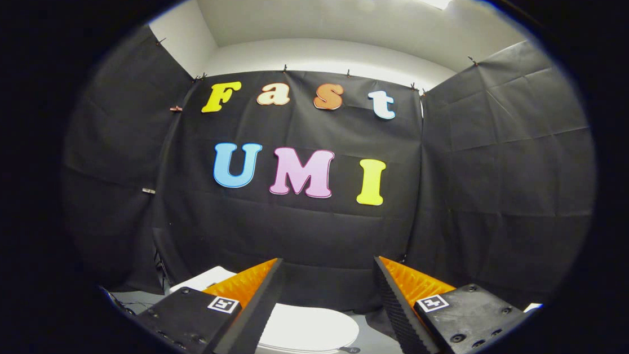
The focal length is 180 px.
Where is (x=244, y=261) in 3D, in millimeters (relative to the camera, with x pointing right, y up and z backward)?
(-470, -621, -990)

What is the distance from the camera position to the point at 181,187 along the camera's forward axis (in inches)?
41.30

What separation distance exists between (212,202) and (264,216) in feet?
1.242

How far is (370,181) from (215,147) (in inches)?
41.24

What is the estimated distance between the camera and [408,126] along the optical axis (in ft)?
3.582

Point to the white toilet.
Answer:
[310,330]

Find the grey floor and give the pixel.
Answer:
(372, 351)

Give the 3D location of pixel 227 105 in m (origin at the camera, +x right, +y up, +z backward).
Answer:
(-0.663, 0.606, -1.141)

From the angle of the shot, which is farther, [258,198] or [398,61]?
[398,61]

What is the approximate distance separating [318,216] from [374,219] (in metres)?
0.330

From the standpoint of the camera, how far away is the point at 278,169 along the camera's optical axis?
106.5 centimetres

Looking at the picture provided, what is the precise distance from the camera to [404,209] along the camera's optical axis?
100.4cm

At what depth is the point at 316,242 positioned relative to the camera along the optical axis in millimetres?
997

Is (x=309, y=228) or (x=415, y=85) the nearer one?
(x=309, y=228)

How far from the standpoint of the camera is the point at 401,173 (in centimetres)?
103.7

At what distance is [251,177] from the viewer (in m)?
1.062

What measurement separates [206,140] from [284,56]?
107.7 centimetres

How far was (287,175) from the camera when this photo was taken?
106.1 centimetres

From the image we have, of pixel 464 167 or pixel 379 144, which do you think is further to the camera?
pixel 379 144
